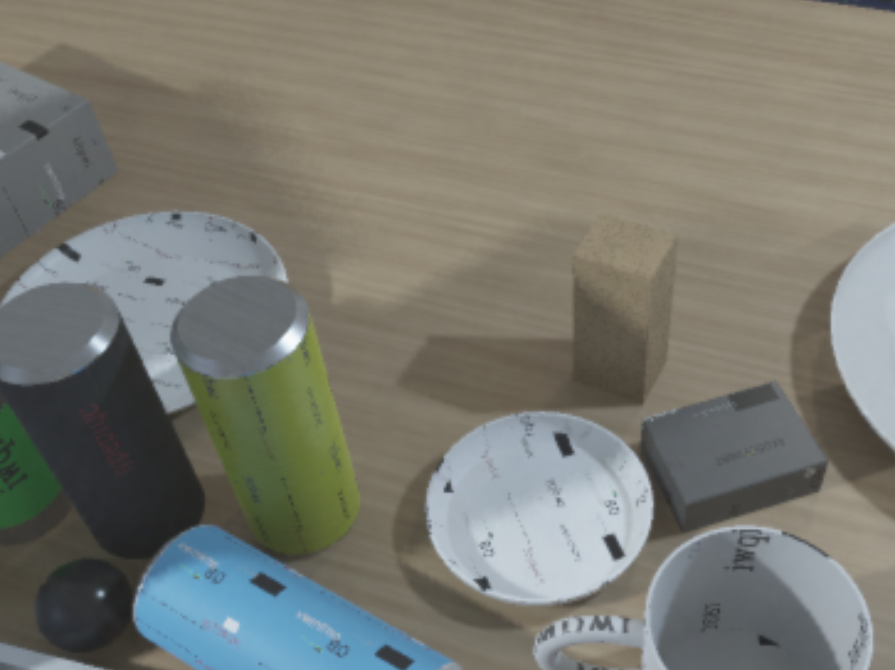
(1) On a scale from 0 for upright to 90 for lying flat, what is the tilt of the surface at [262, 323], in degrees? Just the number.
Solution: 90
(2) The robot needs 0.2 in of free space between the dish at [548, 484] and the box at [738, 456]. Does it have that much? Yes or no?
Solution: yes
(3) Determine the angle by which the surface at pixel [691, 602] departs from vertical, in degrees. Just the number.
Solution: 4
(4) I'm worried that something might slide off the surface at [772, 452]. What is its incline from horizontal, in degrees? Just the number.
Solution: 0
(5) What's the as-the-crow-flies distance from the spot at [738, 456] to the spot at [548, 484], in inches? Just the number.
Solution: 3.5
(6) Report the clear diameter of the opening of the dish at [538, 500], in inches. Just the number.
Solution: 3.9
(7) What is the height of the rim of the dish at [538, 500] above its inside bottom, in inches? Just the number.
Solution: 0.5
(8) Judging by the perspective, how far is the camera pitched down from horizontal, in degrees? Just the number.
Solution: 47
